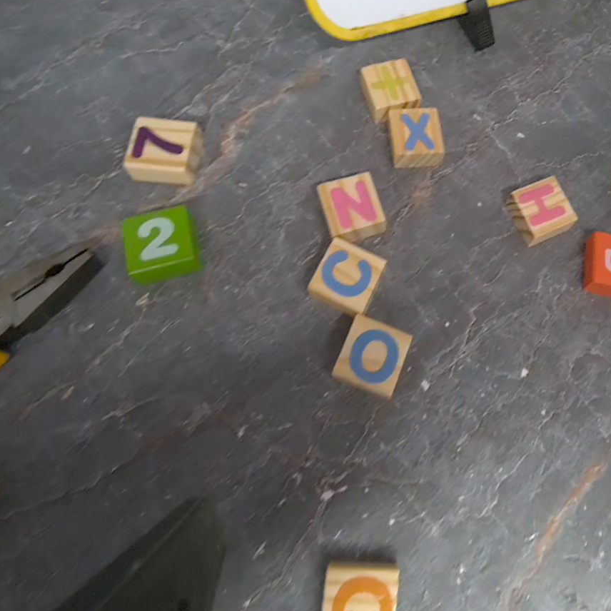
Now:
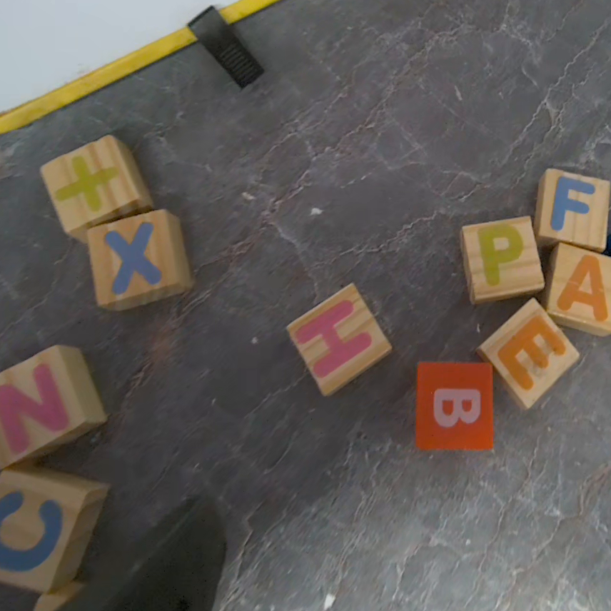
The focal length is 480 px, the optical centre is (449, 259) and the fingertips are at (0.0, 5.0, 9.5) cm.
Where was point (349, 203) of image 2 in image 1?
[542, 135]
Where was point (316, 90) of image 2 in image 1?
[522, 63]
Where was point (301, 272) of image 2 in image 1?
[510, 170]
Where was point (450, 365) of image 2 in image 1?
out of view
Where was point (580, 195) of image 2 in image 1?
out of view
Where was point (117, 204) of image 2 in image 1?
[407, 99]
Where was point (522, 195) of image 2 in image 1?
out of view
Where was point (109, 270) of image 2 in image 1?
[402, 135]
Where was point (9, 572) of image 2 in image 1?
[339, 296]
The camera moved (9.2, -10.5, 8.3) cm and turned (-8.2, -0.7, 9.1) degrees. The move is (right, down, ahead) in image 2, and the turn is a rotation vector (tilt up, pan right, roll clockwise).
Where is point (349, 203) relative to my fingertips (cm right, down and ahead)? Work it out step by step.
Match in image 1: (542, 135)
Lens distortion: small
Corrected for the turn = (542, 135) rotated by (8.2, 0.7, -9.1) degrees = (525, 44)
Disparity in x = 525 − 349 = 176 px
Pixels from centre = 525 − 449 = 76 px
Depth = (focal length × move right − pixels from centre × move ahead) ÷ disparity = (480 × 9.2 − 76 × 8.3) ÷ 176 = (4416 − 630.8) ÷ 176 = 3785.2 ÷ 176 = 21.5 cm
Right of the camera ≈ -4.4 cm
Down from the camera ≈ -2.3 cm
Offset = (right, down, depth) − fingertips = (-4.4, -2.3, 21.5) − (0.0, 5.0, 9.5) = (-4.4, -7.3, 12.0) cm
Between the fingers? no
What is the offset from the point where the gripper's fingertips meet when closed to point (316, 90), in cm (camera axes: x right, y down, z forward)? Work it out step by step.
Match in image 1: (522, 63)
Lens distortion: small
Corrected for the turn = (522, 63) rotated by (8.2, 0.7, -9.1) degrees = (494, -34)
Disparity in x = 494 − 316 = 178 px
Pixels from centre = 494 − 449 = 45 px
Depth = (focal length × move right − pixels from centre × move ahead) ÷ disparity = (480 × 9.2 − 45 × 8.3) ÷ 178 = (4416 − 373.5) ÷ 178 = 4042.5 ÷ 178 = 22.7 cm
Right of the camera ≈ -6.3 cm
Down from the camera ≈ -7.5 cm
Offset = (right, down, depth) − fingertips = (-6.3, -7.5, 22.7) − (0.0, 5.0, 9.5) = (-6.3, -12.5, 13.2) cm
Between the fingers? no
